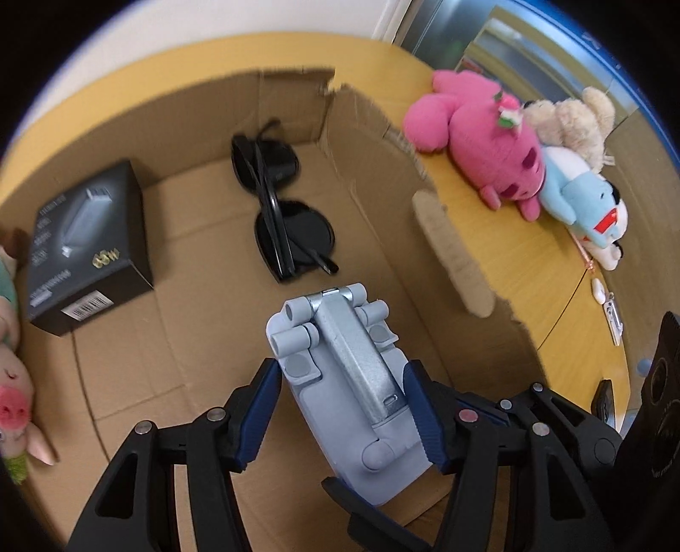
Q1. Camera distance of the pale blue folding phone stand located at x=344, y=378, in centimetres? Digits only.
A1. 11.1

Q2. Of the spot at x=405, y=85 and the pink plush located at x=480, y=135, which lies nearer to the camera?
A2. pink plush located at x=480, y=135

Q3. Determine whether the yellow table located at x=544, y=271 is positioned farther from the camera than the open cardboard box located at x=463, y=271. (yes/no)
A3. yes

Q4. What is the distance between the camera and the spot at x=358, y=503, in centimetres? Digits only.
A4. 7.8

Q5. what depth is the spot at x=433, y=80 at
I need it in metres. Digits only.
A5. 0.357

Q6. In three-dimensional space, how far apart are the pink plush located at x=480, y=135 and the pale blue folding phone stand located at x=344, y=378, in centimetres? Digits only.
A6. 28.1

